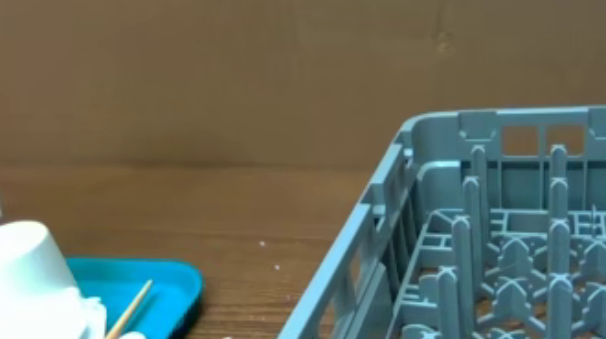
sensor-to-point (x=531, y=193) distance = 46.2 centimeters
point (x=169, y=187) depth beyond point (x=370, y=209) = 36.1 centimeters
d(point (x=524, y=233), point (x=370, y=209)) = 16.8 centimeters
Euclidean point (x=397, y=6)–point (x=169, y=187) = 33.2 centimeters
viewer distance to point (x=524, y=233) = 45.2 centimeters
